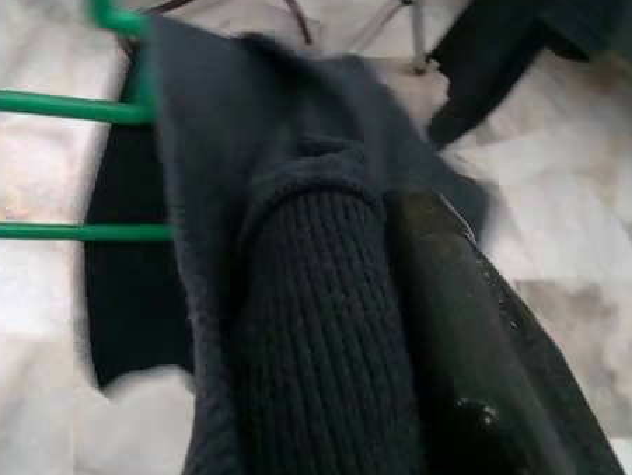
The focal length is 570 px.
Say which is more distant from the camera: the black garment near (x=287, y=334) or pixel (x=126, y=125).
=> pixel (x=126, y=125)
